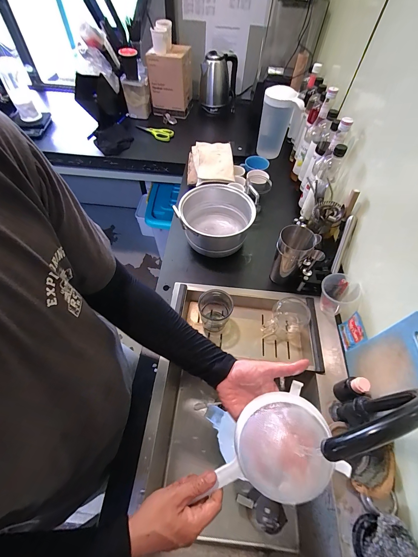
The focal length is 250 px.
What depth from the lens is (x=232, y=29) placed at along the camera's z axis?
46.01 inches

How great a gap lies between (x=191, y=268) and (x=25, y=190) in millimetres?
560

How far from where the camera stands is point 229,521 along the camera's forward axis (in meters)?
0.58

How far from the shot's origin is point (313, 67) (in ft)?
3.09

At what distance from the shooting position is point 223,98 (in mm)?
1302

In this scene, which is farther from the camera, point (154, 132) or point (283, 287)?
point (154, 132)

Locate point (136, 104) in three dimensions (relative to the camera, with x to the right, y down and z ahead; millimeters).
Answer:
(-359, -855, 1210)

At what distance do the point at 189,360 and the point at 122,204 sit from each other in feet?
6.16

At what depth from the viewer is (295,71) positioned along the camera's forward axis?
102.9 cm

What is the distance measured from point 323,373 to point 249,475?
32.0 centimetres

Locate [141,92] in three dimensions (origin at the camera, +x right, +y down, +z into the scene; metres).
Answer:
(-0.324, -0.889, 1.177)

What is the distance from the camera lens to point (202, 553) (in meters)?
0.51

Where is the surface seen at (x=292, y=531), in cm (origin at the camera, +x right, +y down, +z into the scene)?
(19.3, 58.3, 56.6)

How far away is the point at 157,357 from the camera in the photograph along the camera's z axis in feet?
1.99

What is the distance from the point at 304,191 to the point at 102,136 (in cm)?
91.0

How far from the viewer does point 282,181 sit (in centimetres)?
103.2

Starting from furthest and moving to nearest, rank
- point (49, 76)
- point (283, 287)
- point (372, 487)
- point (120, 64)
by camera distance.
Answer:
point (49, 76) > point (120, 64) > point (283, 287) > point (372, 487)

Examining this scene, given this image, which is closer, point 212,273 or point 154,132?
point 212,273

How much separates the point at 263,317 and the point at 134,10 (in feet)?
4.51

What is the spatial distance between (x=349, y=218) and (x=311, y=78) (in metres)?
0.72

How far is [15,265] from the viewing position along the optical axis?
0.676 feet

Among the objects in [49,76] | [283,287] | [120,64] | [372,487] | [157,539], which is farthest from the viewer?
[49,76]

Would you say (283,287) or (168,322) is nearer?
(168,322)
